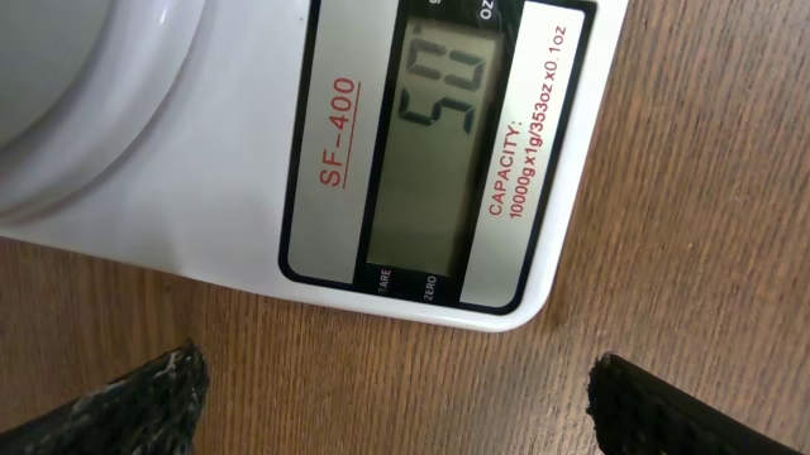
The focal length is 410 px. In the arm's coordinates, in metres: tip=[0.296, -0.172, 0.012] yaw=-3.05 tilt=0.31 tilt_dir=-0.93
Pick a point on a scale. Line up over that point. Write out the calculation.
Scale: pixel (406, 183)
Going straight down, the gripper lands at: (415, 333)
Error right in the image ~ 0.000 m
Error up in the image ~ 0.044 m
Image right, in the arm's axes = (cos(yaw), sin(yaw)) = (cos(-3.05), sin(-3.05)) = (-0.996, -0.091)
Image up, in the arm's axes = (-sin(yaw), cos(yaw)) = (0.091, -0.996)
Move = error right * image right + error up * image up = 0.000 * (-0.996, -0.091) + 0.044 * (0.091, -0.996) = (0.004, -0.044) m
New position = tip + move = (0.296, -0.172) + (0.004, -0.044) = (0.300, -0.216) m
Distance to move = sqrt(0.004**2 + (-0.044)**2) = 0.044 m
Lined up to begin with (within 0.02 m)? 0.044 >= 0.02, so no
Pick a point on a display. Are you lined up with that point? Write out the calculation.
Display: pixel (451, 52)
Going straight down, the gripper lands at: (415, 333)
Error right in the image ~ 0.009 m
Error up in the image ~ 0.072 m
Image right, in the arm's axes = (cos(yaw), sin(yaw)) = (cos(-3.05), sin(-3.05)) = (-0.996, -0.091)
Image up, in the arm's axes = (-sin(yaw), cos(yaw)) = (0.091, -0.996)
Move = error right * image right + error up * image up = 0.009 * (-0.996, -0.091) + 0.072 * (0.091, -0.996) = (-0.002, -0.073) m
New position = tip + move = (0.296, -0.172) + (-0.002, -0.073) = (0.294, -0.245) m
Distance to move = sqrt((-0.002)**2 + (-0.073)**2) = 0.073 m
Lined up (within 0.02 m)? 0.073 >= 0.02, so no
